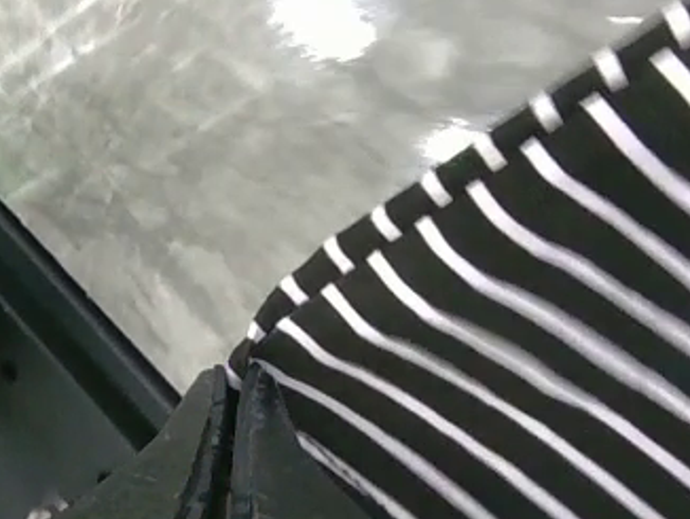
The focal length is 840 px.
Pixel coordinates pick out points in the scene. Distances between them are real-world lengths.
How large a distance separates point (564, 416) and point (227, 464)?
0.09m

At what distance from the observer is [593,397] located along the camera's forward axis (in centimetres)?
17.0

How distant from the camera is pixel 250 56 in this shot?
0.18 meters

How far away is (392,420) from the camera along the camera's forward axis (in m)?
0.19

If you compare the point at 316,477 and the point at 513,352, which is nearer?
the point at 316,477

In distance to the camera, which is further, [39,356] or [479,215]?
[39,356]

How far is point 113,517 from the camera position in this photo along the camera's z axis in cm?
8.0

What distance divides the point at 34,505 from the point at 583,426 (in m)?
0.15

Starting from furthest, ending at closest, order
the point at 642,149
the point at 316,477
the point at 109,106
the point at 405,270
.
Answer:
the point at 109,106
the point at 405,270
the point at 642,149
the point at 316,477

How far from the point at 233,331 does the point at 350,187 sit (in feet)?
0.15

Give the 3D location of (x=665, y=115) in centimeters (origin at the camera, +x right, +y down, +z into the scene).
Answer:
(5.7, -2.5, 15.4)

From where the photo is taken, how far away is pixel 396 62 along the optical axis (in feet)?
0.56

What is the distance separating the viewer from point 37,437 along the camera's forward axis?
0.718ft

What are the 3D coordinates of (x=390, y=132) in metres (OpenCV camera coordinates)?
(0.009, -0.026, 0.175)

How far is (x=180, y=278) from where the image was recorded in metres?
0.20

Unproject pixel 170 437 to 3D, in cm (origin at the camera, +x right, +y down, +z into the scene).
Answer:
(-2.3, 2.3, 10.7)

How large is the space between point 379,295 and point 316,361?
0.02m

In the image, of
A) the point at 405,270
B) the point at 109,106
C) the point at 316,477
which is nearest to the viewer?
the point at 316,477

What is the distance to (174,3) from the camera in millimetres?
187

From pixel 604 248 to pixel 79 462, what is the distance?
0.14m

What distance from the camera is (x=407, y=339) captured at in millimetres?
182

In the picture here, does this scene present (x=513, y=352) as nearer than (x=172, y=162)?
Yes

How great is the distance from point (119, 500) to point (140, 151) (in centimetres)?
12.7
